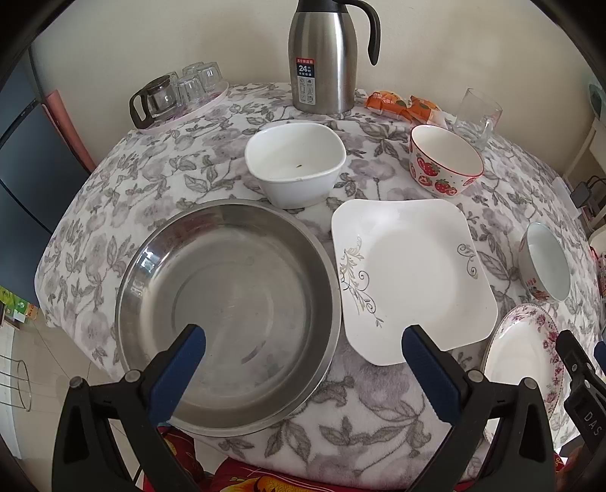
**Question:** Is distance camera to point (412, 177) smaller than 100 mm?
**Answer:** No.

**Question:** Could you tell me how far apart point (152, 372) and point (230, 382) really are? Roughly is fine. Use a full sentence.
**Answer:** The distance separating point (152, 372) and point (230, 382) is roughly 148 mm.

**Question:** Range to point (230, 382)? Roughly is fine. Use a full sentence.
**Answer:** Point (230, 382) sits 192 mm from the camera.

**Question:** Estimate the distance between the camera and point (375, 182). Roughly is fine. Use a full sentence.
**Answer:** The camera's distance to point (375, 182) comes out to 293 mm.

**Question:** How far off is point (171, 396) from whoever took this picture? Roughly is fine. Use a full sentence.
**Answer:** From the look of it, point (171, 396) is 67 mm from the camera.

